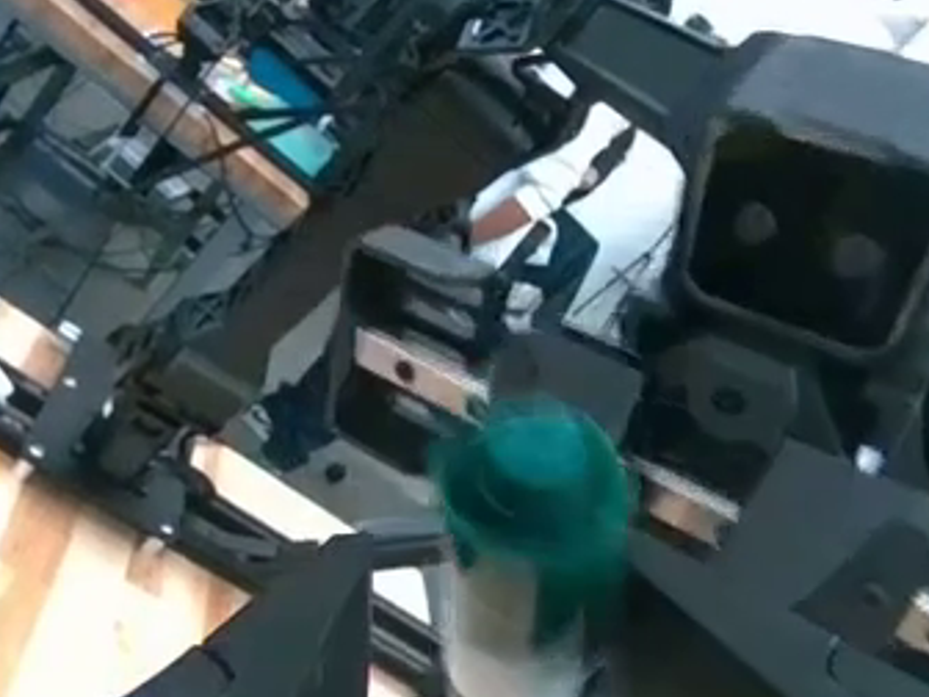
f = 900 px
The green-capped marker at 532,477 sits 0.028 m from the gripper's fingertips.
